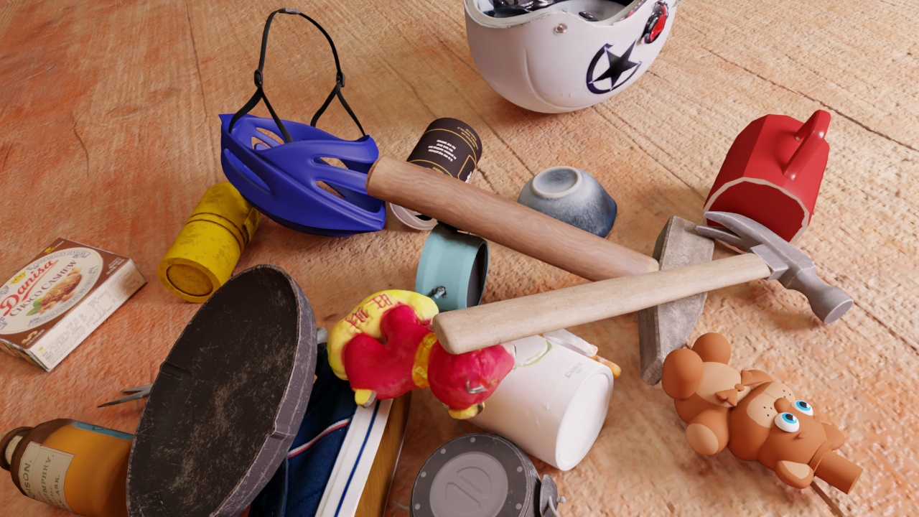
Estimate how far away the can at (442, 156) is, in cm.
73.7
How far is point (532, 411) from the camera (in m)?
0.45
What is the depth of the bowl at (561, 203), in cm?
66.4
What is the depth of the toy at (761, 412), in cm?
44.1
